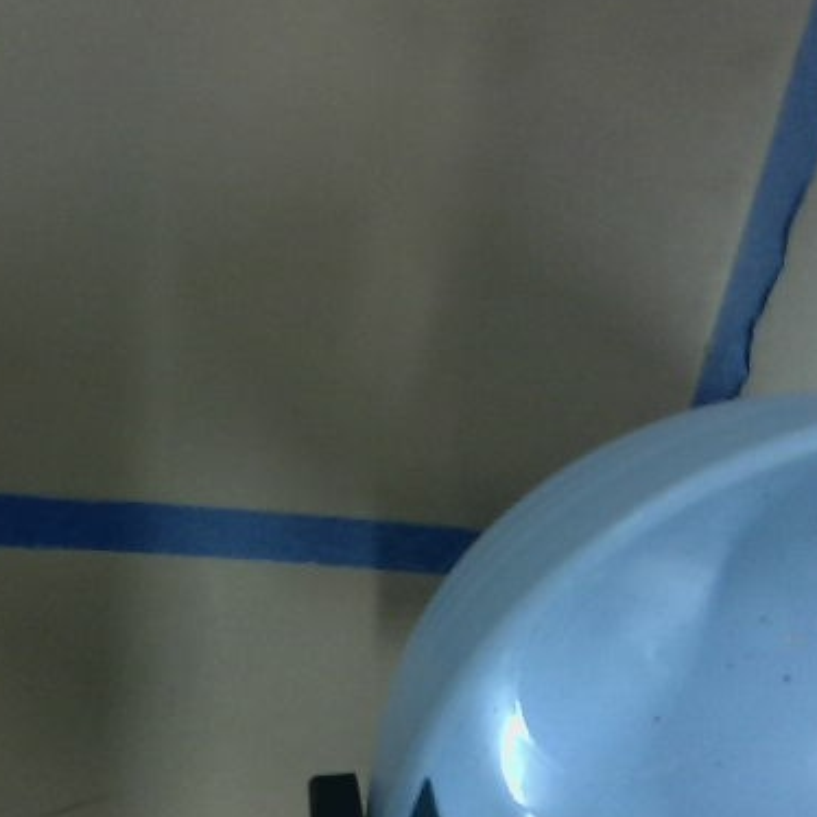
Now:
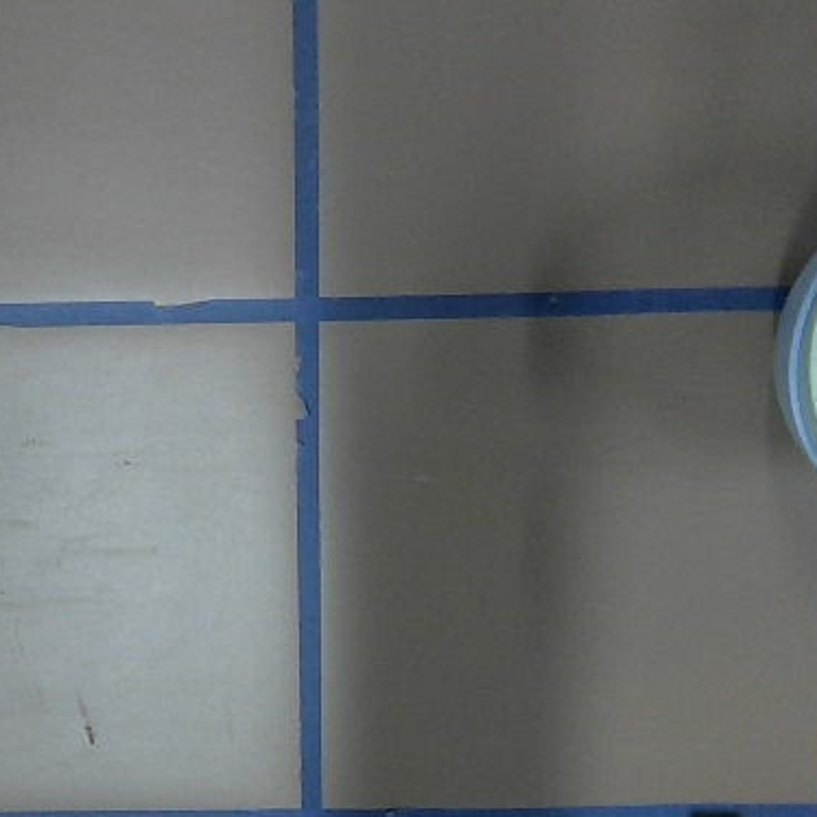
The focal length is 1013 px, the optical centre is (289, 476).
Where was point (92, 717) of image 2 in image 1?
out of view
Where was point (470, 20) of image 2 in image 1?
out of view
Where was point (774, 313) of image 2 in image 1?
[427, 579]
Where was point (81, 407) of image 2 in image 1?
out of view
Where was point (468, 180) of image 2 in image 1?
out of view
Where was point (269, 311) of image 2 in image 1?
out of view
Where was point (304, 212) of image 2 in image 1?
out of view
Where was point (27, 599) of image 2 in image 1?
out of view
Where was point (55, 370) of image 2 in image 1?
out of view
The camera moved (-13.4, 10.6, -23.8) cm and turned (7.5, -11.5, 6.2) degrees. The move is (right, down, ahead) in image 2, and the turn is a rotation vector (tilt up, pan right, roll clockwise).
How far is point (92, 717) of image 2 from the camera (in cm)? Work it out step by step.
In image 1: out of view, so can't triangulate
Depth ~ 46.9 cm
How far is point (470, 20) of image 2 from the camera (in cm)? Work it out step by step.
In image 1: out of view, so can't triangulate
Depth ~ 39.6 cm
